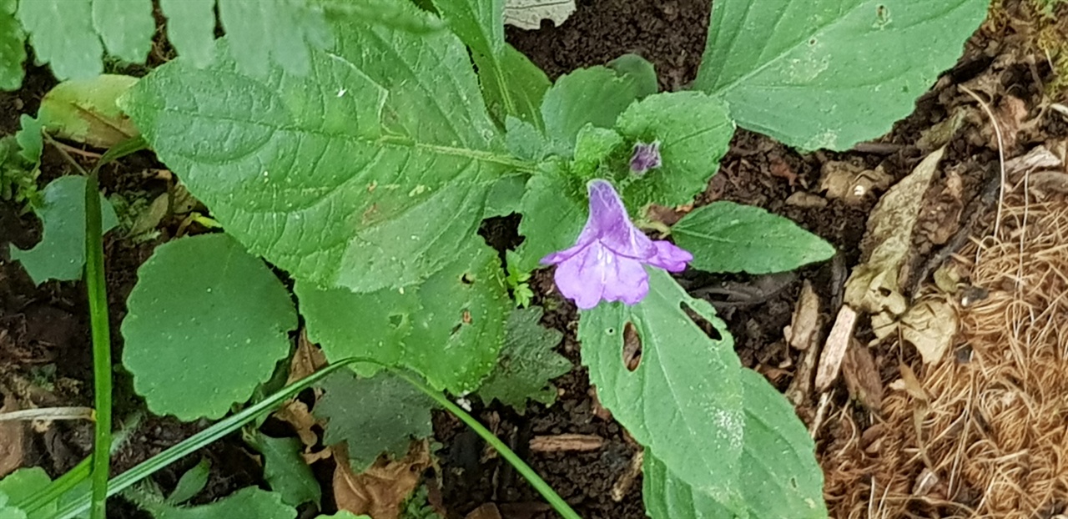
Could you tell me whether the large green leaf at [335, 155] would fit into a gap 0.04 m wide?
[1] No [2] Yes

1

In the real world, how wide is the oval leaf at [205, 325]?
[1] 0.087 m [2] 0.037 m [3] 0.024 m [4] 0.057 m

2

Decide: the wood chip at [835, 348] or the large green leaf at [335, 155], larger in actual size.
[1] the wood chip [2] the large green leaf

2

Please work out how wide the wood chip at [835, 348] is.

0.006 m

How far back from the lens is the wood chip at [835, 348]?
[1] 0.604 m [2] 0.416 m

2

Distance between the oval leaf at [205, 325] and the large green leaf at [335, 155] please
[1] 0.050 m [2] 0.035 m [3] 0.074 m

3

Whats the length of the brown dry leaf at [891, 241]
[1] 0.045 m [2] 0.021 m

1

